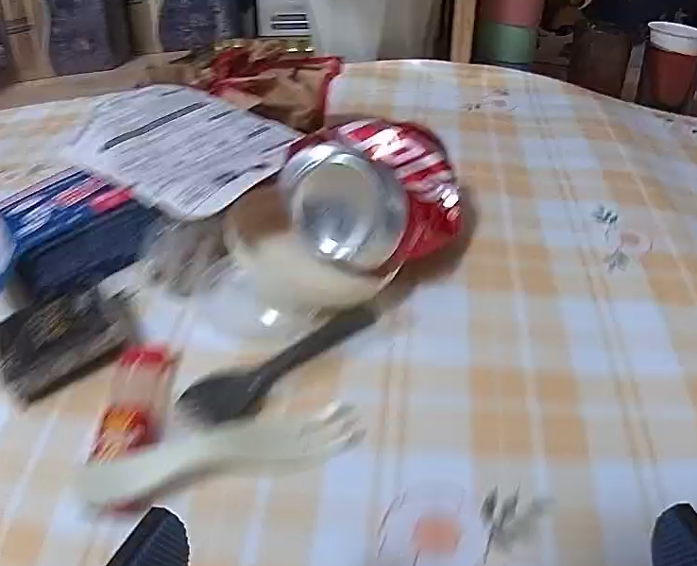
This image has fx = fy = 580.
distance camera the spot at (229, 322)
27.9 centimetres.
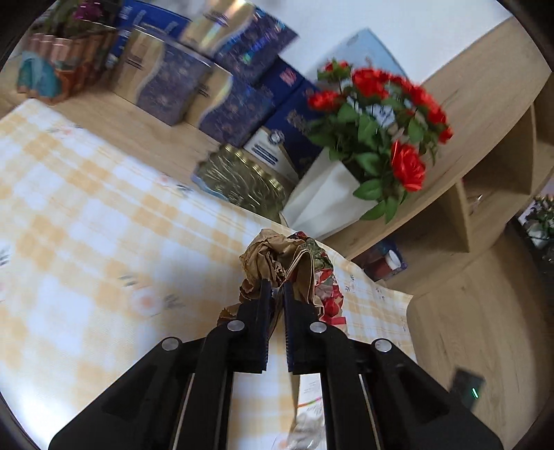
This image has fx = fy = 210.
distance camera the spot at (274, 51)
32.4 centimetres.
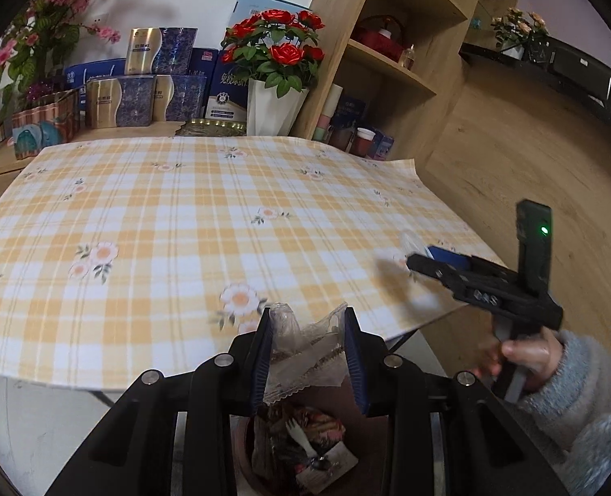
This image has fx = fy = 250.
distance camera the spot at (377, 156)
92.4 centimetres.
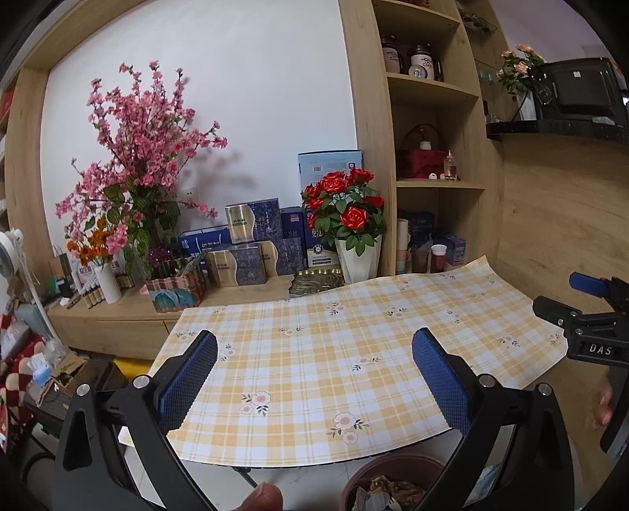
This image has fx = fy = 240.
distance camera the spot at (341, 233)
76.0 centimetres.
